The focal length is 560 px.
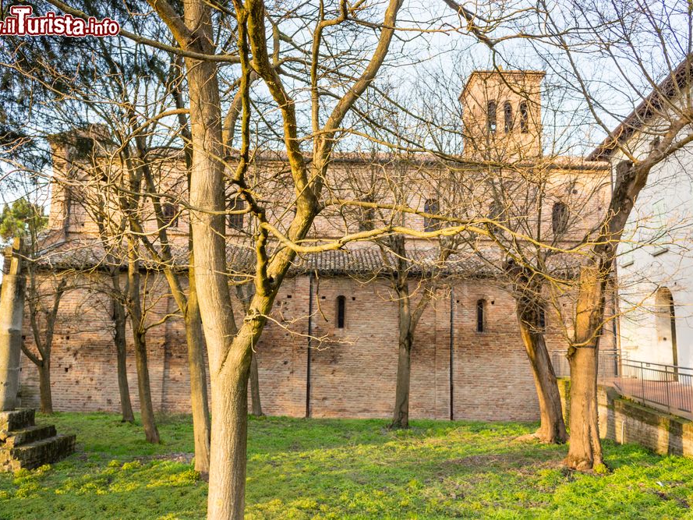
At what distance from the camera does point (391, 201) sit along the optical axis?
456 inches

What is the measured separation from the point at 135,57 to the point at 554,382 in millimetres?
10512

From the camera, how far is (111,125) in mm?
7418

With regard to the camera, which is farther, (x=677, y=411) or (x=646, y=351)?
(x=646, y=351)

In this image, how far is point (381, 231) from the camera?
13.2 feet

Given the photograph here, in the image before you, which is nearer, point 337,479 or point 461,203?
point 461,203

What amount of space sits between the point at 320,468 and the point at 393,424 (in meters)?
5.12

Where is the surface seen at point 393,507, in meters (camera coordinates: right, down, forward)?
(0.62, 3.31, 7.41)

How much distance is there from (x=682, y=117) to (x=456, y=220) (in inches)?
202

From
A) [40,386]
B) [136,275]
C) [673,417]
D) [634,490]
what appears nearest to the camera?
[634,490]

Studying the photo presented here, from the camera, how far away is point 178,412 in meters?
18.1

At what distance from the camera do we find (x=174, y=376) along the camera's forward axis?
60.6 ft

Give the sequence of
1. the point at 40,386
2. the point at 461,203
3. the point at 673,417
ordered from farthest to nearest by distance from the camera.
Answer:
1. the point at 40,386
2. the point at 673,417
3. the point at 461,203

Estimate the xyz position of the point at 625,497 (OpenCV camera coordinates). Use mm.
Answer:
(4027, 3419, 8003)

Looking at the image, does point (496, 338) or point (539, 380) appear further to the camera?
point (496, 338)

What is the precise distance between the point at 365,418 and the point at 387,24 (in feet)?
48.7

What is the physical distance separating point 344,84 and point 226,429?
369cm

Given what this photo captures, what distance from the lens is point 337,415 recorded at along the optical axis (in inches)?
720

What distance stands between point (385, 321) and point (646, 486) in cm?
1095

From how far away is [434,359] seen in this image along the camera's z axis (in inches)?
738

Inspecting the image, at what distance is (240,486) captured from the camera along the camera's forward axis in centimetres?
529

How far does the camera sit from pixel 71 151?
886 centimetres

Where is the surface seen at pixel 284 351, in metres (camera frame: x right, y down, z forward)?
(-2.08, 3.05, 18.62)
